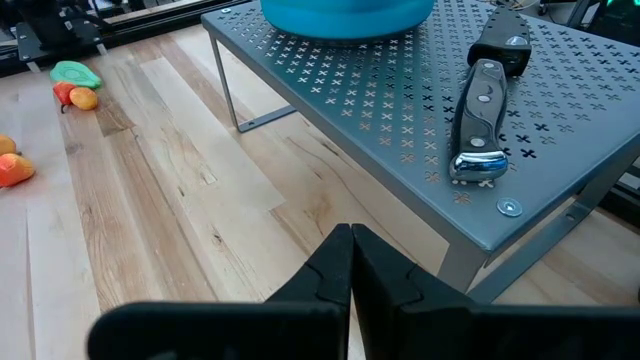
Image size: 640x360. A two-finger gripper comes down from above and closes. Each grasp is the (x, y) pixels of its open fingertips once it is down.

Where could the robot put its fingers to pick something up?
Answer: [[431, 112], [525, 126]]

